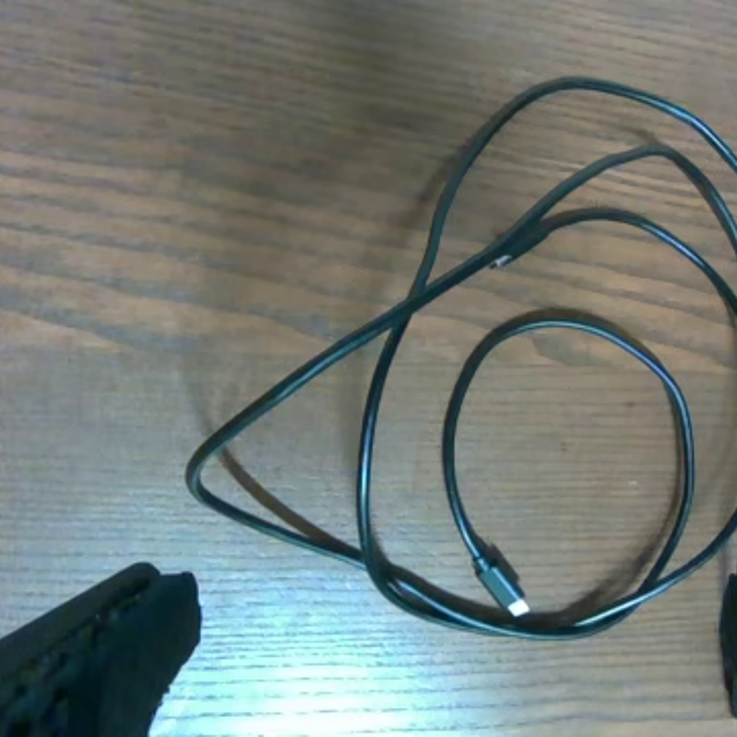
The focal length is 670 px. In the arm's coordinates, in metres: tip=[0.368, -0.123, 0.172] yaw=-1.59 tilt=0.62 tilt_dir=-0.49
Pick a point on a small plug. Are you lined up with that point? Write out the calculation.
Small plug: at (494, 572)
Where the gripper would land if lowered vertically: (324, 490)
Offset right in the image ≈ 0.070 m
Offset up in the image ≈ -0.034 m
Image right, in the arm's axes = (cos(yaw), sin(yaw)) = (cos(-1.59), sin(-1.59)) = (-0.019, -1.000)
Image up, in the arm's axes = (-sin(yaw), cos(yaw)) = (1.000, -0.019)
Move = offset right × image right + offset up × image up = 0.070 × (-0.019, -1.000) + (-0.034) × (1.000, -0.019) = (-0.035, -0.069) m
Target = tip + move = (0.368, -0.123) + (-0.035, -0.069) = (0.333, -0.192) m
Length of the move = √((-0.035)² + (-0.069)²) = 0.077 m
Lined up (within 0.02 m)? 0.077 ≥ 0.02, so no
